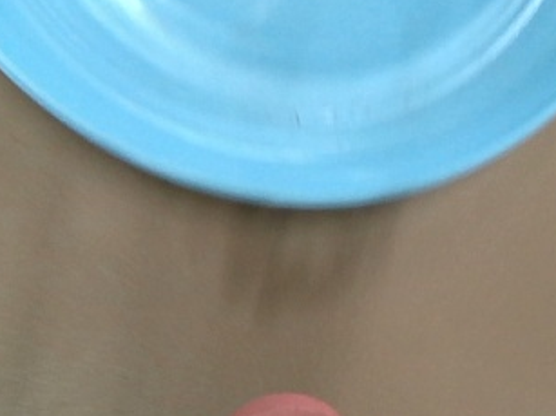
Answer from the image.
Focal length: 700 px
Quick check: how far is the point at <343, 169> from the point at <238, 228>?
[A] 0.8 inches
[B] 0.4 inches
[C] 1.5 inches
C
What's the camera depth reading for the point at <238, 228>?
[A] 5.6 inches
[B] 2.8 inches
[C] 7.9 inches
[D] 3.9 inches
C
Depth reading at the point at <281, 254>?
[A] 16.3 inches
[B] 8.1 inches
B
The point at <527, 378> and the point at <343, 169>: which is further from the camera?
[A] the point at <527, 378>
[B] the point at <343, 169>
A
